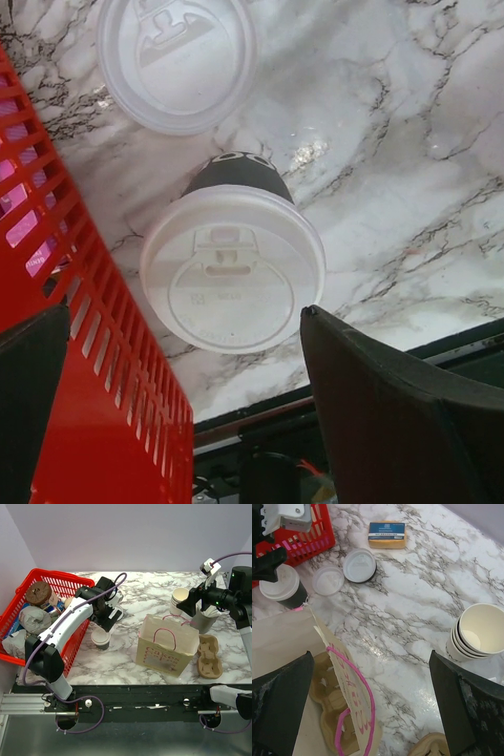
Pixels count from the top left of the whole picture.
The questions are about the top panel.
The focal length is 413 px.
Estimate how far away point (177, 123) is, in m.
0.265
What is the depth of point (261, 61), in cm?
24.5
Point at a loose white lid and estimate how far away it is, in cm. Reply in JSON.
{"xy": [174, 58], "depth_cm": 24.8}
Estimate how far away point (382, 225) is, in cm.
29.0
